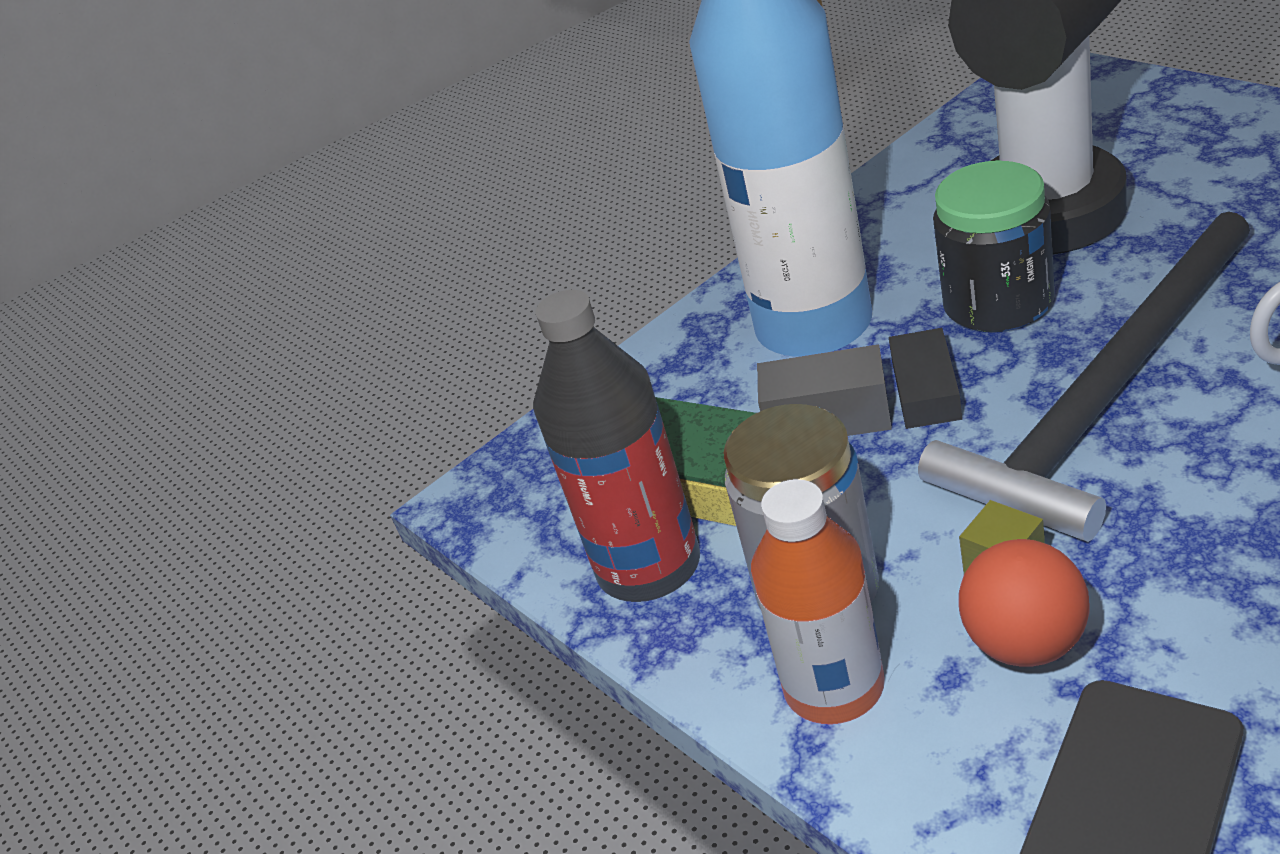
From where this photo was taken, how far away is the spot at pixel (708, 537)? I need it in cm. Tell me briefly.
It's about 85.4 centimeters away.
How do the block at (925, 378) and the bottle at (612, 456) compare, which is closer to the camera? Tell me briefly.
the bottle
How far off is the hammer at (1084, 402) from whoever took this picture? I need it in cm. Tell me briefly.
Close to 83.2 centimeters.
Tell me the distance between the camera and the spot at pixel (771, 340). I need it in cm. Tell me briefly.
The depth is 97.8 centimeters.
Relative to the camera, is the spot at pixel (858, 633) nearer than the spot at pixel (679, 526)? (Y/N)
Y
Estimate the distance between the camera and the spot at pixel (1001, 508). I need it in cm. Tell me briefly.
The depth is 76.7 centimeters.
